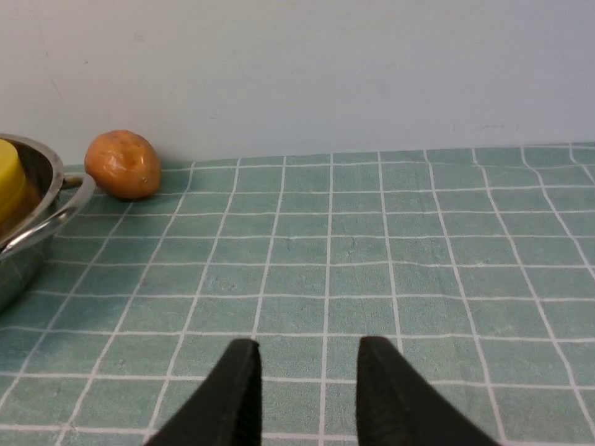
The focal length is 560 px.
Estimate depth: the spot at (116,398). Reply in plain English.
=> The distance between the lens and the spot at (116,398) is 31.4 cm.
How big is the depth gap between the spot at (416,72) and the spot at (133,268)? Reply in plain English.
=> In this image, the spot at (416,72) is behind the spot at (133,268) by roughly 9.0 cm.
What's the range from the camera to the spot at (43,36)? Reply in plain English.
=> The distance from the camera to the spot at (43,36) comes out to 51.7 cm.
